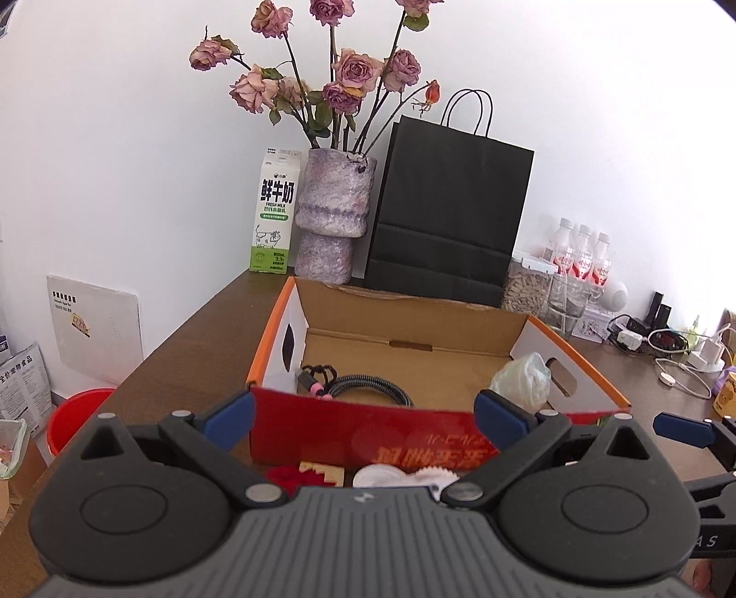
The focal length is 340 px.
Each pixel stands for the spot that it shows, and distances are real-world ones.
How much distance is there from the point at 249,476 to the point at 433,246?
566 millimetres

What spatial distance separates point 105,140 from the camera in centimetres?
61.2

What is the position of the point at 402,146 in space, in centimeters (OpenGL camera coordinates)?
(6.3, 27.6, -54.2)

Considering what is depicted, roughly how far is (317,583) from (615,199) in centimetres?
91.1

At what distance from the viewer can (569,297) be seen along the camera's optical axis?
1.958 feet

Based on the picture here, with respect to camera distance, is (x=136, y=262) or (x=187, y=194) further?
(x=136, y=262)

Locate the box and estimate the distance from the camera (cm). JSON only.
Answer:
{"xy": [432, 340], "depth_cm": 44.8}

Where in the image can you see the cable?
(368, 388)

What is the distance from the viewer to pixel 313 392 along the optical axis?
28.7 cm

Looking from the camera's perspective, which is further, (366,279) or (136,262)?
(136,262)

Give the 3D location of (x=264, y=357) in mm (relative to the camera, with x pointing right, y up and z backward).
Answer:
(-70, -34, -228)

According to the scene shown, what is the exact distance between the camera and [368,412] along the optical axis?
203 mm

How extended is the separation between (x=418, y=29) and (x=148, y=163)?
653 mm

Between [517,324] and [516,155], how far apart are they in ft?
1.013

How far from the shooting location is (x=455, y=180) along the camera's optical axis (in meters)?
0.558

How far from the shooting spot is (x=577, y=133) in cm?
59.6

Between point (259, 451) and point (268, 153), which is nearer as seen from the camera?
point (259, 451)

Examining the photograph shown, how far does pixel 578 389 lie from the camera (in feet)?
1.040

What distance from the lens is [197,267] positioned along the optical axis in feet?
2.393
